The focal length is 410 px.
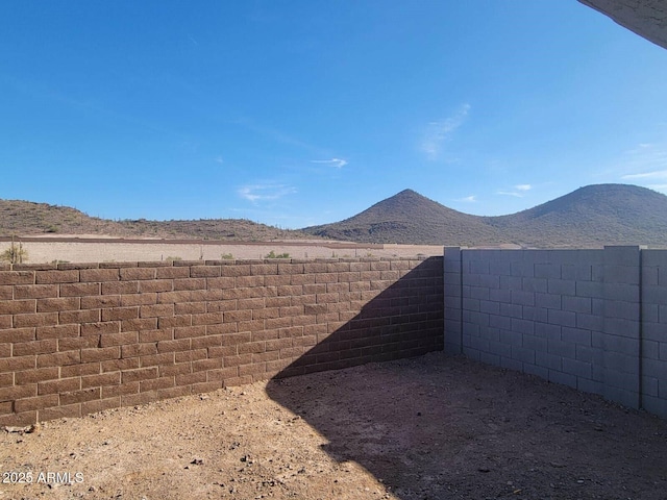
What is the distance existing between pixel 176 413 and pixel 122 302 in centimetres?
136

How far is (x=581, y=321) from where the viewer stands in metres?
5.17

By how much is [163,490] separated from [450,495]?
215 cm

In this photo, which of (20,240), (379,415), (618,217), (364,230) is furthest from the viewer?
(364,230)

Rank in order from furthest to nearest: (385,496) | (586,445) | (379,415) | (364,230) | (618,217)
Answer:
(364,230)
(618,217)
(379,415)
(586,445)
(385,496)

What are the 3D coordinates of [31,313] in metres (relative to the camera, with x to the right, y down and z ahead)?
(-3.03, 0.63, 4.14)

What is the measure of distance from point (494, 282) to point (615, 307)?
1.82 meters

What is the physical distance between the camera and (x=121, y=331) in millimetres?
4551

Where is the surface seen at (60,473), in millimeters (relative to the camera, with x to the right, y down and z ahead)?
(-2181, 1789, 3299)

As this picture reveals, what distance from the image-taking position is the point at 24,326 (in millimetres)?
4098

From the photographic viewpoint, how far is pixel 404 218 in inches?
1868

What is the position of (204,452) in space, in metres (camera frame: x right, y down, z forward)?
(-1.15, 1.81, 3.69)

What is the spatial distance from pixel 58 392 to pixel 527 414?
5010 mm

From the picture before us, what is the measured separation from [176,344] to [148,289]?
29.0 inches

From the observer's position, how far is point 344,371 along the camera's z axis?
19.9 ft

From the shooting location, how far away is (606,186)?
135 ft

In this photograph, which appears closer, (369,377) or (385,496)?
(385,496)

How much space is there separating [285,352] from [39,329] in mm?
2828

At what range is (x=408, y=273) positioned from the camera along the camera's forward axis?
6898 mm

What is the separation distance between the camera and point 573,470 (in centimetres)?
339

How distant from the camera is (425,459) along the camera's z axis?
360cm

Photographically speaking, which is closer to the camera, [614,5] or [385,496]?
[614,5]

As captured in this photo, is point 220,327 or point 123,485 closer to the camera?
point 123,485
